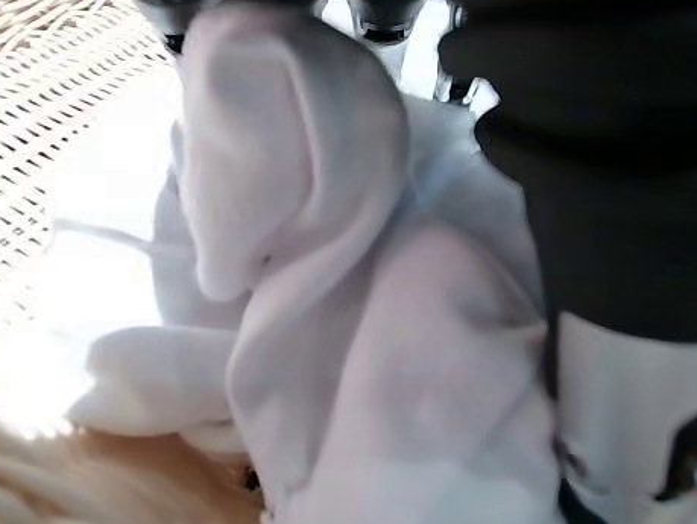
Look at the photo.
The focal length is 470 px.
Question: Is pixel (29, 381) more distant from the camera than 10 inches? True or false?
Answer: False.

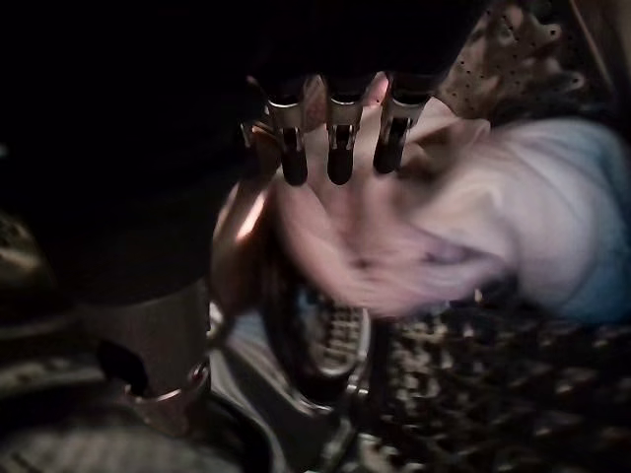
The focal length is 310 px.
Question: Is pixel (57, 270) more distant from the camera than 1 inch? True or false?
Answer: True.

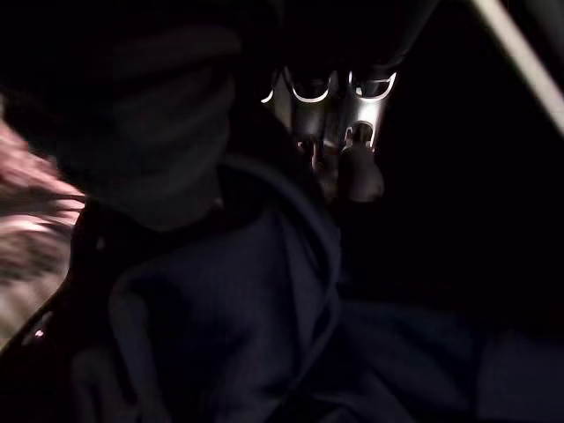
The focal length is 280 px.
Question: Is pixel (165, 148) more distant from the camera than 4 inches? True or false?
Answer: False.

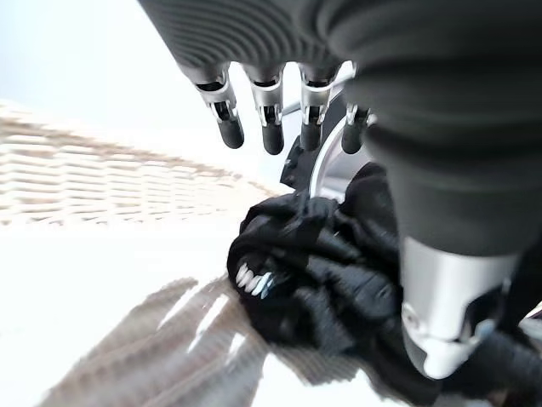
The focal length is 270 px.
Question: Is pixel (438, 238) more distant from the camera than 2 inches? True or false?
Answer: True.

